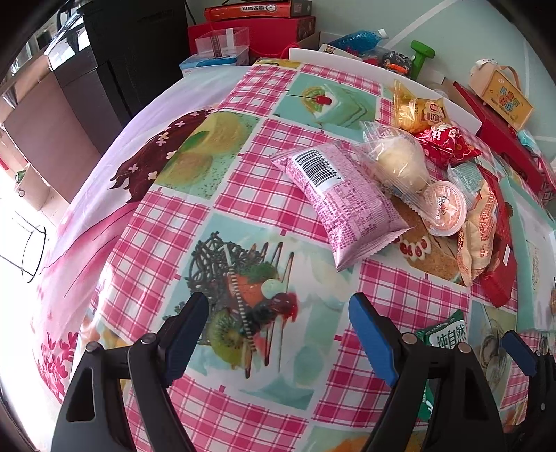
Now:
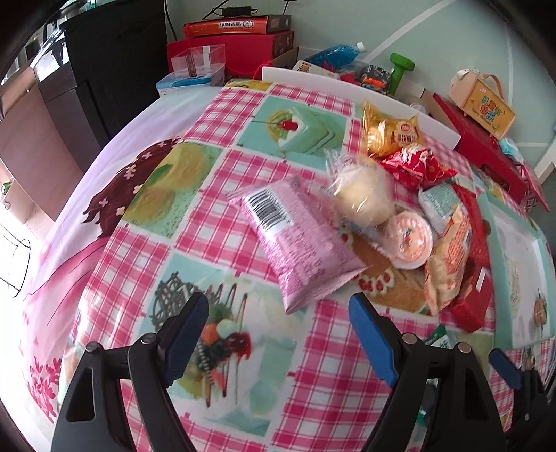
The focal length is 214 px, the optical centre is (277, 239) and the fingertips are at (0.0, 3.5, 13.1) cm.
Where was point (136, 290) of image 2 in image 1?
[170, 252]
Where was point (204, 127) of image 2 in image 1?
[239, 98]
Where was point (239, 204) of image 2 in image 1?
[284, 164]
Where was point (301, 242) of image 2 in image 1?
[353, 197]
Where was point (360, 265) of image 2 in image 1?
[405, 225]
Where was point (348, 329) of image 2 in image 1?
[392, 291]
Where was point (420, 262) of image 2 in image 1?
[455, 230]
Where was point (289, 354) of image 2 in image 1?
[336, 316]
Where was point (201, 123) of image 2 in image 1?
[235, 95]
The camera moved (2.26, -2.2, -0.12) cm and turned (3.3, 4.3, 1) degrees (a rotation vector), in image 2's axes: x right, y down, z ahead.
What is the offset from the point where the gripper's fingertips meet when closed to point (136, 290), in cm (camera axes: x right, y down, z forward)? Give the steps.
Match in image 1: (170, 252)
Lens distortion: too large to triangulate
Estimated depth: about 14.5 cm
Right of the camera: about -11.6 cm
Down from the camera: about 4.2 cm
From the fingertips = (right, down, depth) - fingertips = (-11.6, 4.2, 14.5) - (0.0, 3.5, 13.1) = (-11.6, 0.7, 1.4) cm
Is that point where the fingertips would close? no
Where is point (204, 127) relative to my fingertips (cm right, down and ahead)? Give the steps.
Match in image 1: (239, 98)
Lens distortion: too large to triangulate
Estimated depth: about 22.9 cm
Right of the camera: about -9.0 cm
Down from the camera: about -14.0 cm
From the fingertips = (right, down, depth) - fingertips = (-9.0, -14.0, 22.9) - (0.0, 3.5, 13.1) = (-9.0, -17.5, 9.8) cm
Is that point where the fingertips would close? no
